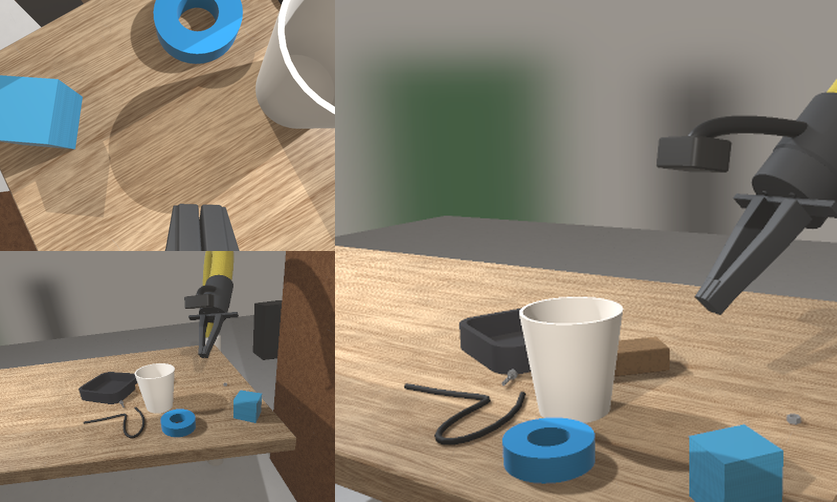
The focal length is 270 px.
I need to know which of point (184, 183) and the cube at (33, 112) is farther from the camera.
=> point (184, 183)
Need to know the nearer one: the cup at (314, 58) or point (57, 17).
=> cup at (314, 58)
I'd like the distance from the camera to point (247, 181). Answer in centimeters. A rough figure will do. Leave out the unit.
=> 20
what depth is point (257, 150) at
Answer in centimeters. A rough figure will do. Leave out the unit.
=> 20
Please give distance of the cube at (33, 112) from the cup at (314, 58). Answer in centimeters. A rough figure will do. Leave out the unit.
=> 21
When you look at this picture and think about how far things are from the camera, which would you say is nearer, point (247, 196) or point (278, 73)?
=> point (278, 73)
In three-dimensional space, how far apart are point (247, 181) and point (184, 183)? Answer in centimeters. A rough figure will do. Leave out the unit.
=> 5
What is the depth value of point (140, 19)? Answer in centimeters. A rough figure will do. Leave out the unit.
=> 22
